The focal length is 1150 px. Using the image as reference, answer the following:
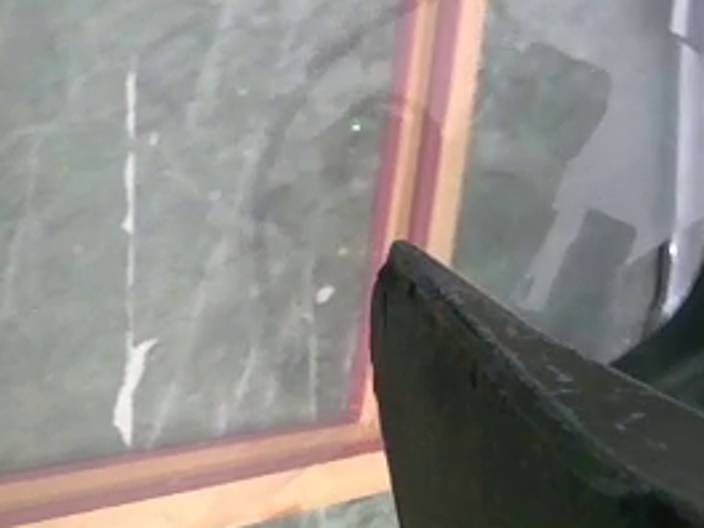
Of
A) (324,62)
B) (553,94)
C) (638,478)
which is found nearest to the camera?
(638,478)

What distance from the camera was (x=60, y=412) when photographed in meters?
0.318

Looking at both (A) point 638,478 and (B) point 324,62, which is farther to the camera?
(B) point 324,62

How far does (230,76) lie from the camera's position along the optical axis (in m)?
0.341

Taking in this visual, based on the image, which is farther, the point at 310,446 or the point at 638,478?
the point at 310,446

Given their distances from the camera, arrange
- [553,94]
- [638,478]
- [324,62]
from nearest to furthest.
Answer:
[638,478] → [324,62] → [553,94]

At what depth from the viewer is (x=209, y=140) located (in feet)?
1.115

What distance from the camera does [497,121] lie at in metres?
0.455

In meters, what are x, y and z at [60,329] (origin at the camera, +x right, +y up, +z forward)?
(-0.080, -0.018, 0.312)

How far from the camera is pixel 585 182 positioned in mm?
517

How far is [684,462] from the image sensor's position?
85 mm

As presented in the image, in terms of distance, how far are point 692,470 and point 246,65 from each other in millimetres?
277

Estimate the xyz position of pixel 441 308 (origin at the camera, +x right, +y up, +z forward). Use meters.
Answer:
(0.008, -0.004, 0.119)

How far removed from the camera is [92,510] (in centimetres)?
32.5

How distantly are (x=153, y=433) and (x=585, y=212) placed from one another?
0.247 m

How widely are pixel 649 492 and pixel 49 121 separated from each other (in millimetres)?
243

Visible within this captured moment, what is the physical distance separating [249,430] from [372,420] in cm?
5.7

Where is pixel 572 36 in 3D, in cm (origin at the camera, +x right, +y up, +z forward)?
(8.8, 9.4, 48.6)

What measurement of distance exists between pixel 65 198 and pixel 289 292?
3.95 inches

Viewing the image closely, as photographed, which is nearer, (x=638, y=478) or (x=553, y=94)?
(x=638, y=478)

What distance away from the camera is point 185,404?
355mm

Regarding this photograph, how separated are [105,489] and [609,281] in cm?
29.4

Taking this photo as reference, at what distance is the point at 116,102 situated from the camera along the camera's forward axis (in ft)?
1.015
